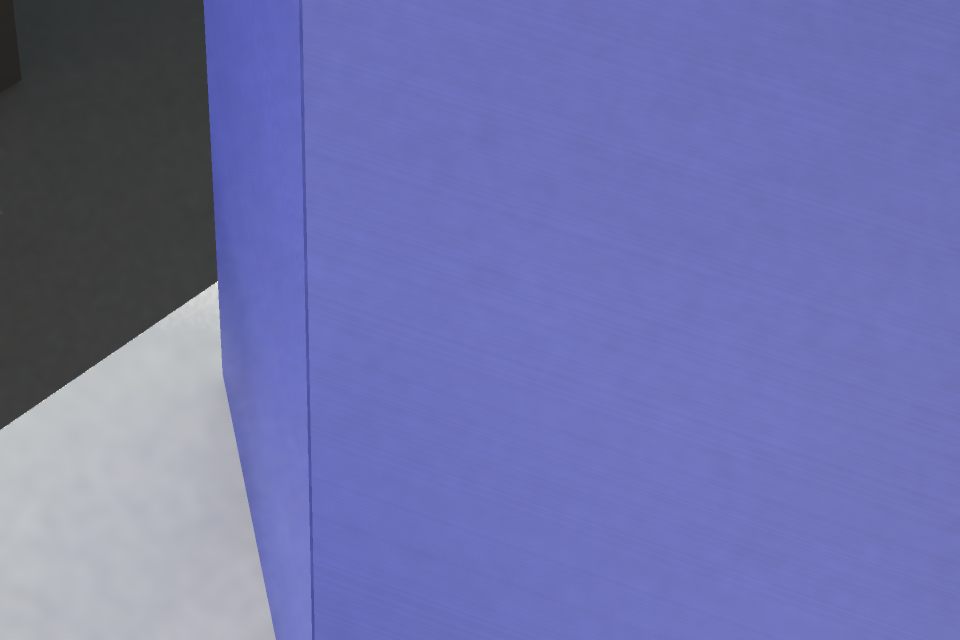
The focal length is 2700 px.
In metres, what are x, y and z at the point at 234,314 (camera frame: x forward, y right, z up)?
(1.121, -0.102, 0.002)

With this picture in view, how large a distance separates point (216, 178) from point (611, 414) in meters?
0.364

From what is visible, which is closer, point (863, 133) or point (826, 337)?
point (863, 133)

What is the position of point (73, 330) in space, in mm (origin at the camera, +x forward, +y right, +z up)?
(2231, -335, -9)

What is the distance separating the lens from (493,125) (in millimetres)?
751

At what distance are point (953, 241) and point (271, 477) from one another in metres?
0.399

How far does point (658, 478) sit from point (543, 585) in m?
0.075

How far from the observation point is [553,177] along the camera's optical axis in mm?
754

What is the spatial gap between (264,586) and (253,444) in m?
0.068

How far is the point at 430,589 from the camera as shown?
35.27 inches

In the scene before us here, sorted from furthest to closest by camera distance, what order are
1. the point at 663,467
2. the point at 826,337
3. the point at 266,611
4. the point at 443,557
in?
the point at 266,611
the point at 443,557
the point at 663,467
the point at 826,337

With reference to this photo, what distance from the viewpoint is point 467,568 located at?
881 mm

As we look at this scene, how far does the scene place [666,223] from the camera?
0.747 metres

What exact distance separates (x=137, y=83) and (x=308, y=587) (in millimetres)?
1569

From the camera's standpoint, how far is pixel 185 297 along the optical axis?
2263 mm

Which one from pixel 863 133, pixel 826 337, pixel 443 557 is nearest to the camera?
pixel 863 133

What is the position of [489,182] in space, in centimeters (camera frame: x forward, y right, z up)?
(76.5, 0.3, 3.9)

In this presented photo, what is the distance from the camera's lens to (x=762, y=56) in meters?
0.696

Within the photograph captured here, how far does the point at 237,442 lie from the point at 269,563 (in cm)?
10.2

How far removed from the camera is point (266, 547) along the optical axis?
1105 mm

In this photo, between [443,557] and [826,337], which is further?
[443,557]

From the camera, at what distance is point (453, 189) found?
30.43 inches

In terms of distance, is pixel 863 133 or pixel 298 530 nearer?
pixel 863 133
